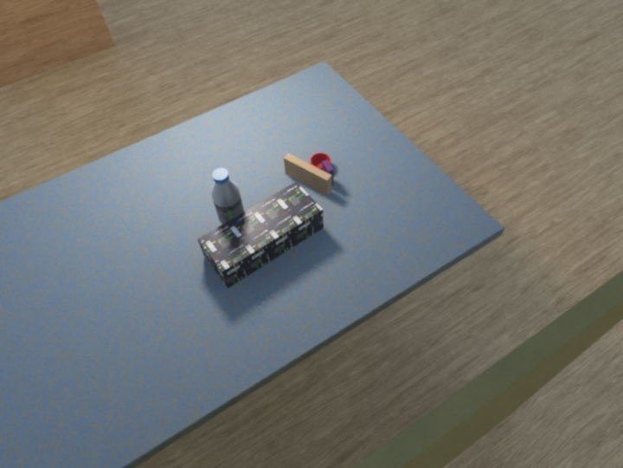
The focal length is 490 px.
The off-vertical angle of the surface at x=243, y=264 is 1°.
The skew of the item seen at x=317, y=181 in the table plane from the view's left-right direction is 35°.
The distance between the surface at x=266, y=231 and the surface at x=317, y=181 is 0.191 m.
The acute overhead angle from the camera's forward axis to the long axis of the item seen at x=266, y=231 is 56°.
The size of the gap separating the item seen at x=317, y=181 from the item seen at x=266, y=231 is 0.049 m.
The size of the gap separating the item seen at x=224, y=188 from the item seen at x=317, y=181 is 0.152 m.
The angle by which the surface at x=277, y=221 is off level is 0°.
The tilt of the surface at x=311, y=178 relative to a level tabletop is 89°.
